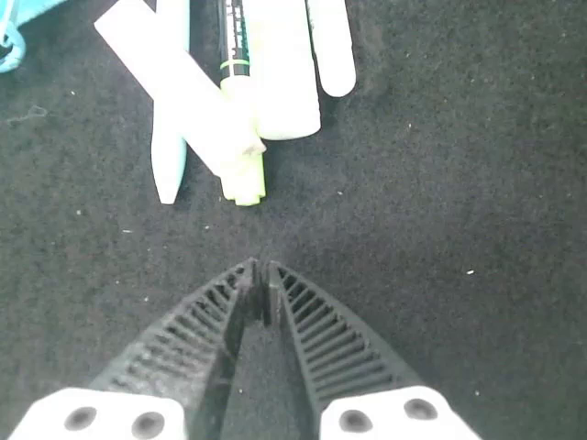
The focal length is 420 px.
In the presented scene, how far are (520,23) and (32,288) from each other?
18.9 cm

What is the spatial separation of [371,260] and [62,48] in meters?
0.135

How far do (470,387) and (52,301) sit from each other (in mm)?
144

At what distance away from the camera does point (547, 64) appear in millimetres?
133

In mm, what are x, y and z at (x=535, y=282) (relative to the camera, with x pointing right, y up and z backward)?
(77, -21, -131)

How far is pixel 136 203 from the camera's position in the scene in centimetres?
14.7

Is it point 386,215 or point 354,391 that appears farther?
point 386,215

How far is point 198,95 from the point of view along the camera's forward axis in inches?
5.21

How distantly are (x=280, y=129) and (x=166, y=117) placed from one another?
38 mm

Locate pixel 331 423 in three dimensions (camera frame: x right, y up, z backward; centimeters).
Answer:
(0.8, -3.7, -7.4)

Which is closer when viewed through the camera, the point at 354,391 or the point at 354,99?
the point at 354,391

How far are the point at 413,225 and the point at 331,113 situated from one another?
4.6cm

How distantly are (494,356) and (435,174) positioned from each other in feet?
0.198

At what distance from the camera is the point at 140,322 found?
144 mm

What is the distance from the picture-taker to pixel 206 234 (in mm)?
144

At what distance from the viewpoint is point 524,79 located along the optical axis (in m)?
0.134

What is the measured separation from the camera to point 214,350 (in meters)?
0.092

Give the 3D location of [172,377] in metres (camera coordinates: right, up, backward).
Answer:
(-0.024, -0.033, -0.085)

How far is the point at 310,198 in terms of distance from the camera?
0.140m

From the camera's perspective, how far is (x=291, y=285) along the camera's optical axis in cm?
12.2

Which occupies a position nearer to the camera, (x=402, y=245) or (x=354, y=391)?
(x=354, y=391)
